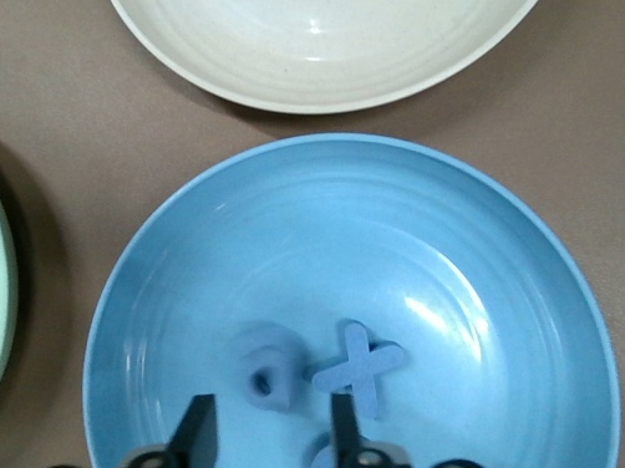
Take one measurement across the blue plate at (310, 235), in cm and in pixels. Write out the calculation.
Real span ~ 18.6 cm
Edges: (89, 337), (607, 335)
Span in pixels = sqrt((607 - 89)**2 + (337 - 335)**2) = 518 px
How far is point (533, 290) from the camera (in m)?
0.178
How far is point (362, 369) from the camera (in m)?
0.187
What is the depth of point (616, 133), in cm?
18.9
